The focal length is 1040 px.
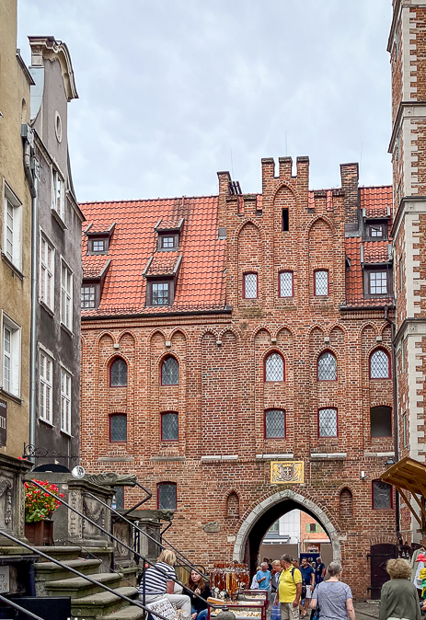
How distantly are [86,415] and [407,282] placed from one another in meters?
13.5

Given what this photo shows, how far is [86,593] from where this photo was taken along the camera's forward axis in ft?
36.4

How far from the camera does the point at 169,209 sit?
139 feet

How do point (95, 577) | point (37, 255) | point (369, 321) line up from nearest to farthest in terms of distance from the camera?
point (95, 577) < point (37, 255) < point (369, 321)

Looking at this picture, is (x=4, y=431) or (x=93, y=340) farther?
(x=93, y=340)

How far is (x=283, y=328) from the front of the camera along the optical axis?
123 ft

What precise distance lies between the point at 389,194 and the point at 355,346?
7.08 meters

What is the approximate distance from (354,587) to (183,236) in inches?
586

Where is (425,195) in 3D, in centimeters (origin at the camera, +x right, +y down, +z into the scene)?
(637, -343, 3106)

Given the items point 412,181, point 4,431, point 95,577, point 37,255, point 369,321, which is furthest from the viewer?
point 369,321

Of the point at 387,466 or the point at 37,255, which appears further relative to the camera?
the point at 387,466

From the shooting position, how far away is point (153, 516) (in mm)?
24542

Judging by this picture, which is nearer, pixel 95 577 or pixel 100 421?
pixel 95 577

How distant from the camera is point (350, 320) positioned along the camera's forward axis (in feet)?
122

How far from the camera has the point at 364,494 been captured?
35.8 m

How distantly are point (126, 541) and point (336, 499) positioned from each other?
1776cm

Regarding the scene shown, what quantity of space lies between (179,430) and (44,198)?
1650 centimetres

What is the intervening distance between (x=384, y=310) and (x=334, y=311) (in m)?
1.77

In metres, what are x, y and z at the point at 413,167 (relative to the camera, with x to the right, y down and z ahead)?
(6.07, -4.30, 31.38)

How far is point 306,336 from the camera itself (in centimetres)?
3718

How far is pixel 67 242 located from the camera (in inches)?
1000

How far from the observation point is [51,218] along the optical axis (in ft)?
76.5

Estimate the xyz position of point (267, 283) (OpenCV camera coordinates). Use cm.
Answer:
(197, -95, 3772)
